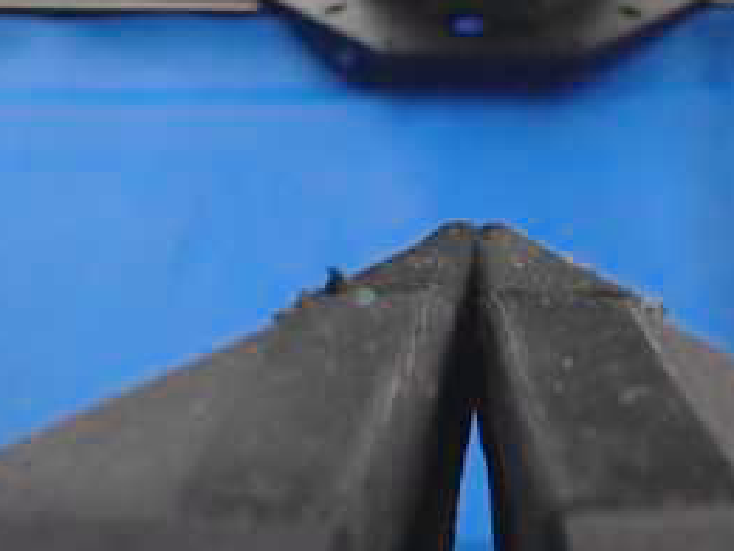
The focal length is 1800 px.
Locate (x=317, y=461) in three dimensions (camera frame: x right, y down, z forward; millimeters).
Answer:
(-3, 10, 101)

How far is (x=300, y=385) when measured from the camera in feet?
0.38

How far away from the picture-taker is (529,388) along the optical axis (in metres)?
0.12

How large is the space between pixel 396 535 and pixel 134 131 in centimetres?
64.8

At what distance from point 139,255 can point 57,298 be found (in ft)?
0.12

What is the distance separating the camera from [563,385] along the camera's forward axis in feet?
0.38

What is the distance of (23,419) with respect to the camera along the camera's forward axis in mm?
605

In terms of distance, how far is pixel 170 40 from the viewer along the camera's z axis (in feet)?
2.61

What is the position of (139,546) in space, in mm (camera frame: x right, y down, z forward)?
(-11, 13, 86)

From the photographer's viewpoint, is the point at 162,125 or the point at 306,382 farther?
the point at 162,125

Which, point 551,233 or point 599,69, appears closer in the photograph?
point 551,233

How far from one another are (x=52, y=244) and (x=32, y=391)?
8.7cm

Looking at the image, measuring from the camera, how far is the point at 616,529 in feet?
0.29

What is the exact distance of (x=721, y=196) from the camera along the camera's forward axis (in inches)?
27.62

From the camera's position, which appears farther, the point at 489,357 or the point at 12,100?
the point at 12,100

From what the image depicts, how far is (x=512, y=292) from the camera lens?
13.9cm

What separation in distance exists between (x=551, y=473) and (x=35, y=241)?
605 mm

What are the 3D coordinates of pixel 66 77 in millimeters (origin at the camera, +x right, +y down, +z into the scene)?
(-130, -85, 781)

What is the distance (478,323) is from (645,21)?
0.64 metres

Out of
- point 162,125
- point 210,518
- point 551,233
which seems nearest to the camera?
point 210,518

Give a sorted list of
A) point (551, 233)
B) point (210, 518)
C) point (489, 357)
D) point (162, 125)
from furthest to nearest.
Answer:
point (162, 125), point (551, 233), point (489, 357), point (210, 518)

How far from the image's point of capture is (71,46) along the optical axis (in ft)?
2.61

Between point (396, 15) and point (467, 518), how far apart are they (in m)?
0.29
